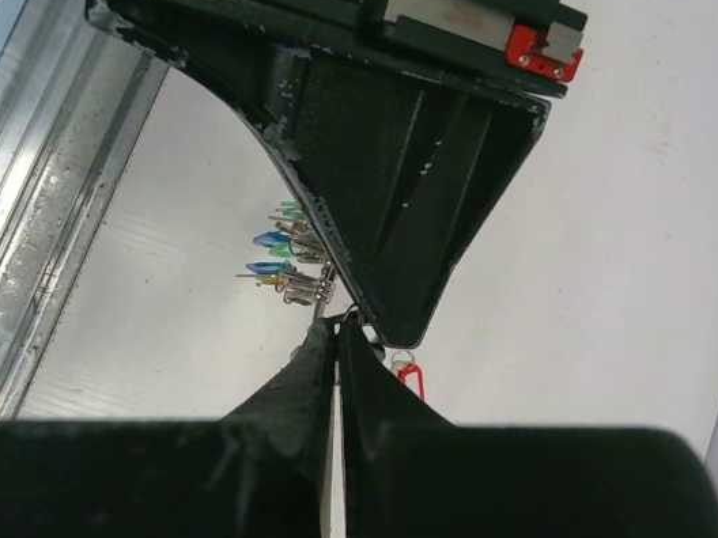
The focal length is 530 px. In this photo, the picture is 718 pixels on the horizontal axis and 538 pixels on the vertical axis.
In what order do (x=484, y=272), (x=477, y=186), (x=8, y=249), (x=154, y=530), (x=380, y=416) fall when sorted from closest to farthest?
(x=154, y=530) → (x=380, y=416) → (x=477, y=186) → (x=8, y=249) → (x=484, y=272)

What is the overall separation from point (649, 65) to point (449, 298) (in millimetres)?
342

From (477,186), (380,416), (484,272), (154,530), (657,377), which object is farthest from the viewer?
(657,377)

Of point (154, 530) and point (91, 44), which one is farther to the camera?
point (91, 44)

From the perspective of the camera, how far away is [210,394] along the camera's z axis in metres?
0.38

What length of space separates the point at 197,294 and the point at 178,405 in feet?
0.26

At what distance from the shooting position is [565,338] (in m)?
0.53

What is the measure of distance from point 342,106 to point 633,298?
53.6cm

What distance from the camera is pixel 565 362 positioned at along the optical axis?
52.7 cm

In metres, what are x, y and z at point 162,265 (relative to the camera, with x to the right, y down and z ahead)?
(-0.136, -0.002, 0.361)

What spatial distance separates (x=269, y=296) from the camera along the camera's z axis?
39.5cm

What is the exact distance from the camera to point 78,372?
34.3 centimetres

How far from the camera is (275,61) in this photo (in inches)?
4.20

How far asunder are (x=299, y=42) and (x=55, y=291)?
305mm

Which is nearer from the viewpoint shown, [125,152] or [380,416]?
[380,416]

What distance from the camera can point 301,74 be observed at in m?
0.11

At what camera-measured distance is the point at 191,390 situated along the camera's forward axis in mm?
374

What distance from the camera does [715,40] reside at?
603 mm

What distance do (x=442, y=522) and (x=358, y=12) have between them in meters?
0.10

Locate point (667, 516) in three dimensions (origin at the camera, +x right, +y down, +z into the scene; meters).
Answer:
(0.018, 0.014, 0.031)

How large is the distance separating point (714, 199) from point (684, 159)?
0.07m

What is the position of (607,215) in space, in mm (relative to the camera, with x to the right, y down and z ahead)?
(252, -55, 542)

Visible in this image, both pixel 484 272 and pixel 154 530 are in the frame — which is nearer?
pixel 154 530
